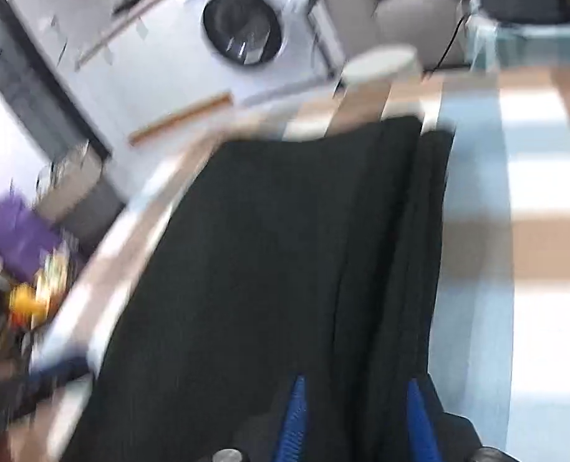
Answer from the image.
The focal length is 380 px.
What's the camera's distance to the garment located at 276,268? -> 25.1 centimeters
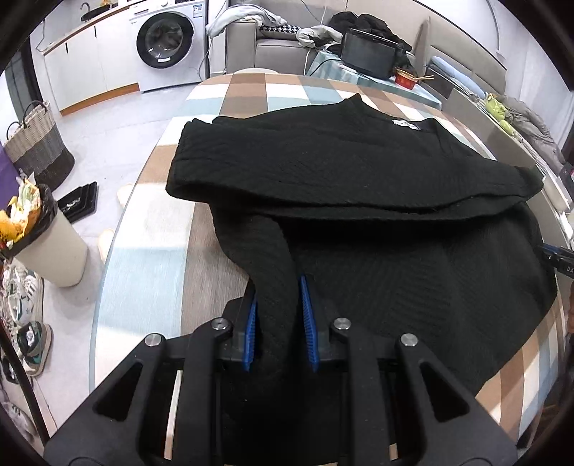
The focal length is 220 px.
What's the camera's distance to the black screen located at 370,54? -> 72.2 centimeters
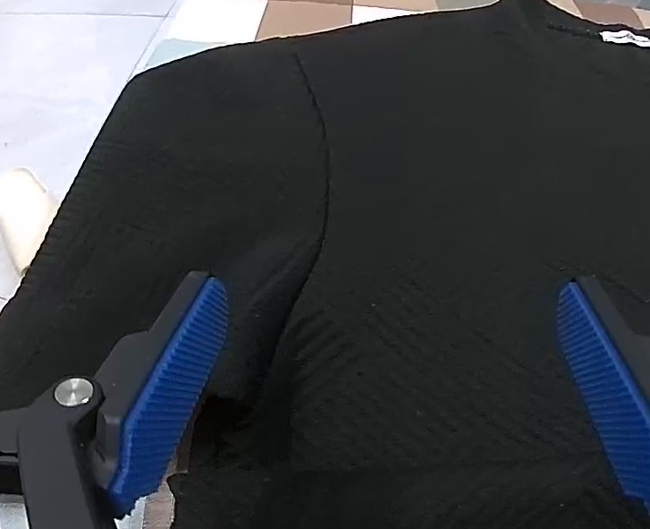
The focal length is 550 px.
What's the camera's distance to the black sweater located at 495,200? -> 27.0 centimeters
